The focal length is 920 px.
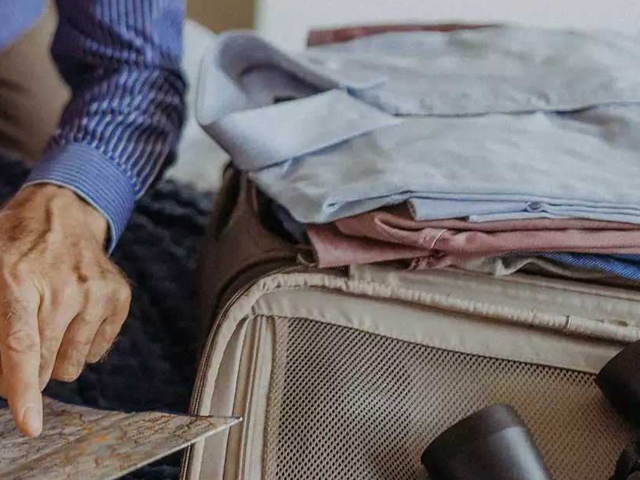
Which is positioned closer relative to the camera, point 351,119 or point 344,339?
point 344,339

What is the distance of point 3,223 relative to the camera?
0.72 metres

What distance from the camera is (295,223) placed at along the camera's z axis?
717mm

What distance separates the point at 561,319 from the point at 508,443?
0.13m

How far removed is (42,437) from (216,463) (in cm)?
11

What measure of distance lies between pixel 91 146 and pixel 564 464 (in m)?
0.49

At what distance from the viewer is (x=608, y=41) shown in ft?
2.98

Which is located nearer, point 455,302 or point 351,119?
point 455,302

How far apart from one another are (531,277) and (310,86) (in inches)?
11.9

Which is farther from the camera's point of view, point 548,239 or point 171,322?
point 171,322

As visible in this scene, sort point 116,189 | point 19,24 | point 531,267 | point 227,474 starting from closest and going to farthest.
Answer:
point 227,474 < point 531,267 < point 116,189 < point 19,24

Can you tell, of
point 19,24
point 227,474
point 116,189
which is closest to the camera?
point 227,474

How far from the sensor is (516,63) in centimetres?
88

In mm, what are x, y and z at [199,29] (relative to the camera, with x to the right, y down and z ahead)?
(-203, -357, 1563)

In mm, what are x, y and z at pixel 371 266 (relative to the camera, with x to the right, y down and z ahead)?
(38, 19, 676)

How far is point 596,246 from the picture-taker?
2.21 feet

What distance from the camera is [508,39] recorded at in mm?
932

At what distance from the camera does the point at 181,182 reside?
1.09 metres

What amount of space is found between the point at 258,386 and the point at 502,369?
0.17 metres

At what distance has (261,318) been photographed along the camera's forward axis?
0.66 m

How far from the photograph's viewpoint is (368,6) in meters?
1.62

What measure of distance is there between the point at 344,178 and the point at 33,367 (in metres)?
0.26

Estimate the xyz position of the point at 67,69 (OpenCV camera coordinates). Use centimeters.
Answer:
(-26, -18, 96)
